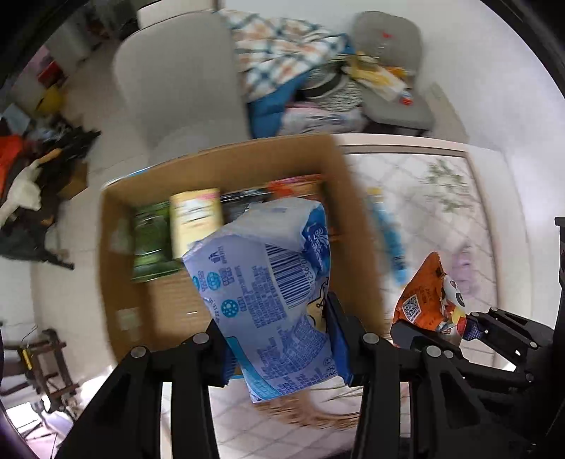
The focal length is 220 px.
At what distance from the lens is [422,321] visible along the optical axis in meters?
0.113

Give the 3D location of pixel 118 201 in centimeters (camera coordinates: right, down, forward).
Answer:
(-24.8, -5.9, 25.1)

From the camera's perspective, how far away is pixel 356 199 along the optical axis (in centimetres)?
23.0

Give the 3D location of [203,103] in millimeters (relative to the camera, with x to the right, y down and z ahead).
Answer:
(-259, -440, 563)

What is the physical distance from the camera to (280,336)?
9.6 centimetres

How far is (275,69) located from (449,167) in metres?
0.619

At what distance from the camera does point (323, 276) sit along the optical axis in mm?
108

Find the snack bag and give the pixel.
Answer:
[427,297]

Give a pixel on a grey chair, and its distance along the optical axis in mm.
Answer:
(184,85), 479 mm

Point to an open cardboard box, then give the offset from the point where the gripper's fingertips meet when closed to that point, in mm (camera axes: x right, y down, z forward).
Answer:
(226, 166), offset (-74, -130, 131)

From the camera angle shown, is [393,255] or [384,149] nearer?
[393,255]

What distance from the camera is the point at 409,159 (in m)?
0.363

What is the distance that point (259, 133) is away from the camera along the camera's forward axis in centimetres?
79.4

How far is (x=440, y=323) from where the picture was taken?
0.103 metres

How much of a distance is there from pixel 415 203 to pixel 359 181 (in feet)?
0.395

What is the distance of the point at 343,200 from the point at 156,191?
25.9 centimetres

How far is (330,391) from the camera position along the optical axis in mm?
288

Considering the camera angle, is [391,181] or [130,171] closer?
[391,181]

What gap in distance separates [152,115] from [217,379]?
777 millimetres
